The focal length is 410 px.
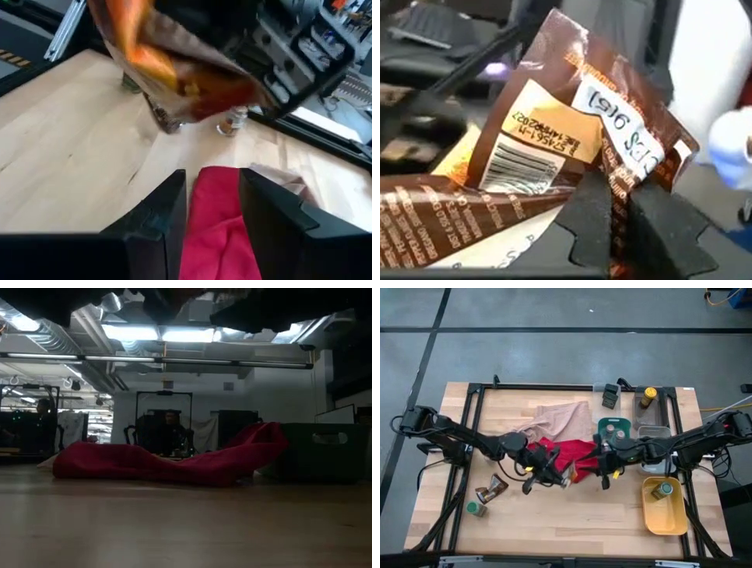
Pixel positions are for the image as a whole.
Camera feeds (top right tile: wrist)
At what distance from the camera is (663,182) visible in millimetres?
97

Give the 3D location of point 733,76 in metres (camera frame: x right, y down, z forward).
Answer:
(1.094, -0.412, 2.659)

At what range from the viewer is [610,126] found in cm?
10.0

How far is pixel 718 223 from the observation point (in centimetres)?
244.1

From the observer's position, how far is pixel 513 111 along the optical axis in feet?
0.347

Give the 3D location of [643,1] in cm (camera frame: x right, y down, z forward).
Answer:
(25.3, -45.1, 132.1)

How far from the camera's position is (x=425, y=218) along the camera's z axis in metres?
0.100

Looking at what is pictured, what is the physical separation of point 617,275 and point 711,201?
2.735 m

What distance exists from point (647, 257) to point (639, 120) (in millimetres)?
35

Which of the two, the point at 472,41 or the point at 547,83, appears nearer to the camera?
the point at 547,83

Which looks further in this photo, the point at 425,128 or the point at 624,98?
the point at 425,128

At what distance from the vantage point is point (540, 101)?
10.5 centimetres

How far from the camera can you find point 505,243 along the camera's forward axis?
0.337 feet

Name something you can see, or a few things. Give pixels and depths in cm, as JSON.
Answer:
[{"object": "crinkly brown-orange sachet", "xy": [536, 153], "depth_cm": 10.5}]

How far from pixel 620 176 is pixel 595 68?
2.8cm

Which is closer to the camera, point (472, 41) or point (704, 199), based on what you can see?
point (472, 41)

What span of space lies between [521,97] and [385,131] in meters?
0.097

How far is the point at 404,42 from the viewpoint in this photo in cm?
85.6
